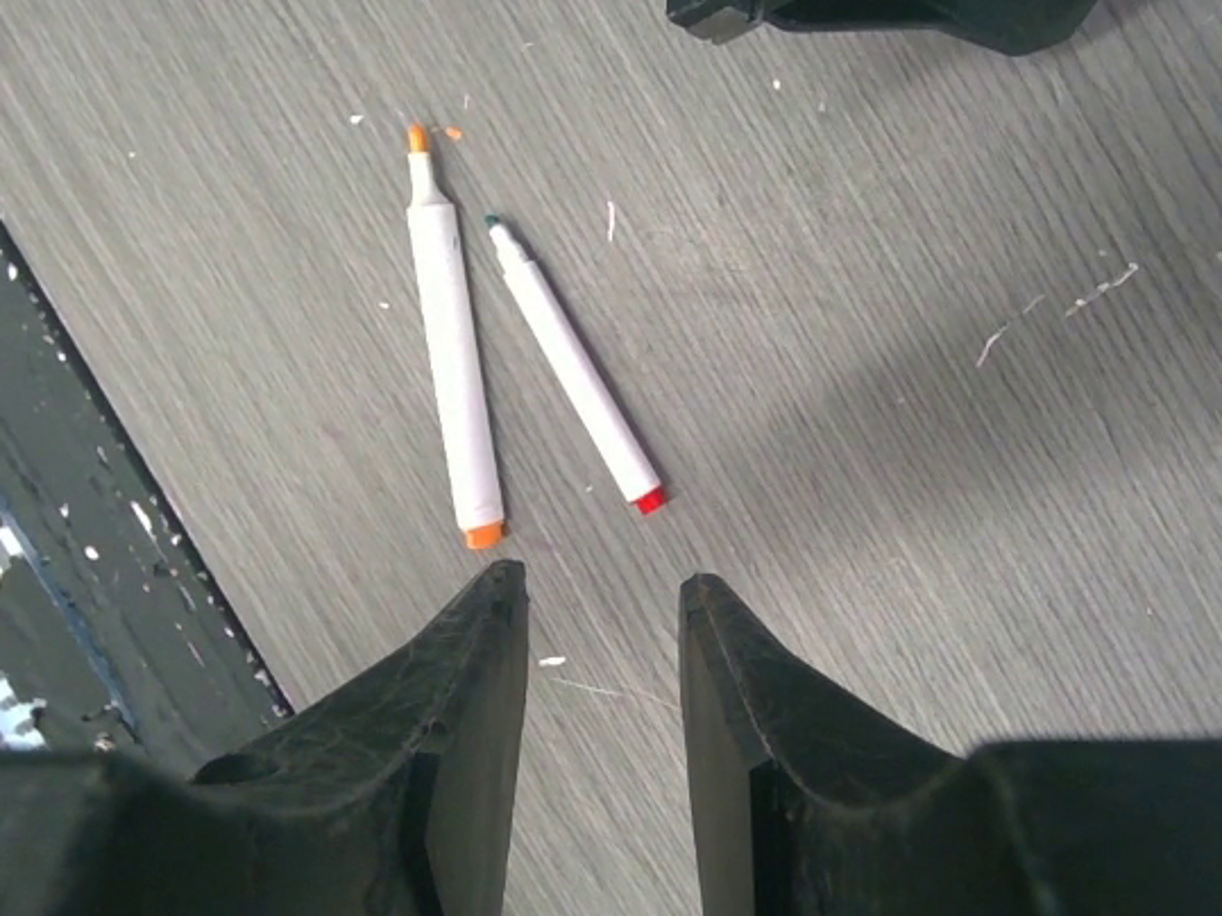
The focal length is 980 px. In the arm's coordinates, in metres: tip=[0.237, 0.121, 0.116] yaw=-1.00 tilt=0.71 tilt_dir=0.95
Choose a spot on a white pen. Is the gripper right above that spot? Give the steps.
White pen: pixel (633, 475)
Where the gripper would land: (733, 456)
Gap right in the picture ≈ -0.025 m
Gap up in the picture ≈ -0.005 m
Picture right, in the arm's axes = (cos(yaw), sin(yaw)) = (cos(-1.00), sin(-1.00)) = (0.540, -0.841)
Picture up, in the arm's axes = (-sin(yaw), cos(yaw)) = (0.841, 0.540)
Move = gap right * picture right + gap up * picture up = -0.025 * (0.540, -0.841) + (-0.005) * (0.841, 0.540) = (-0.018, 0.018) m
Target = tip + move = (0.237, 0.121) + (-0.018, 0.018) = (0.219, 0.139) m
Distance to move = sqrt((-0.018)^2 + 0.018^2) = 0.025 m
Lined up (within 0.02 m)? 0.025 >= 0.02, so no
